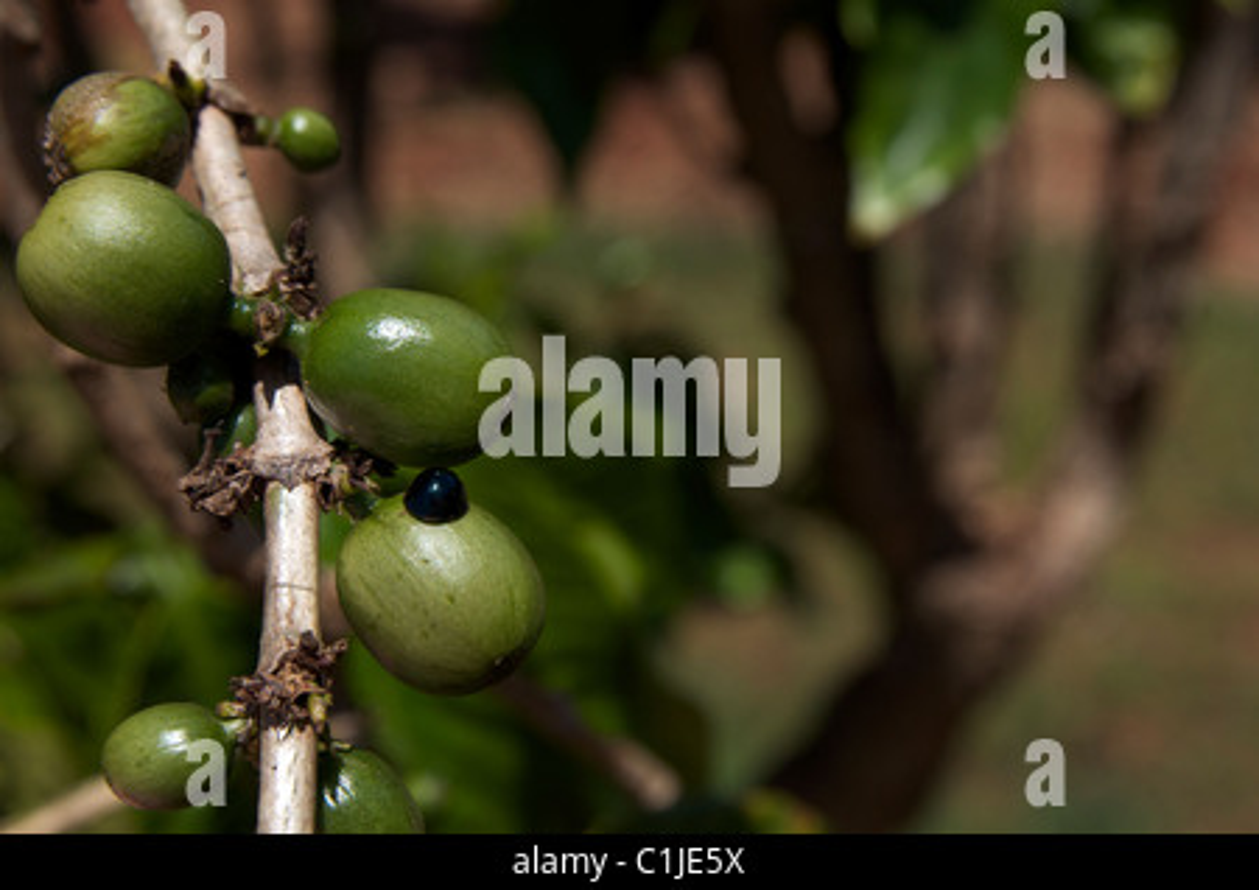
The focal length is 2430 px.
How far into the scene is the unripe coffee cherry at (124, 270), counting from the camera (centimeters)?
roughly 17.1 cm
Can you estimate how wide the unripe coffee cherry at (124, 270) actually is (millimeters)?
roughly 15 mm
